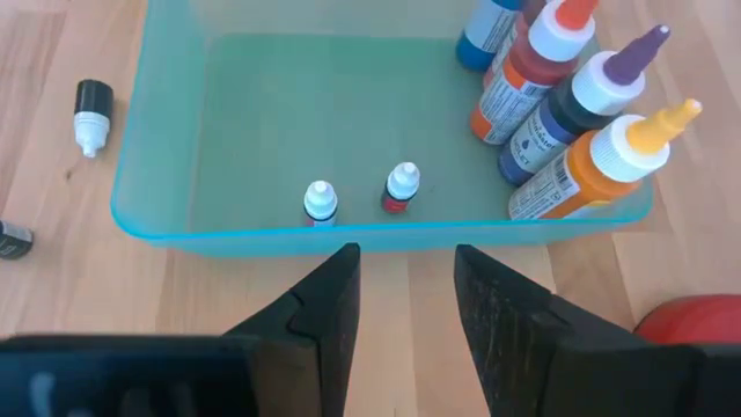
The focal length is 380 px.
<question>Along the approach vector, what's the offset from the TCP to the small food coloring bottle at [402, 183]? Answer in centimetres. A rough figure will do. Just the number.</question>
<answer>10</answer>
<question>Would the gripper have to move left or right to meet the tiny dark bottle at [16, 236]?</question>
<answer>left</answer>
<question>Do you know how far the fingertips are from the white cap at [320, 198]? Answer in centimetres. A rough figure will do. Just the number.</question>
<answer>9</answer>
<question>Would the tiny dark bottle at [16, 236] remain out ahead of the end effector after it moves 4.2 cm forward? (Y/N)</question>
<answer>Y.</answer>
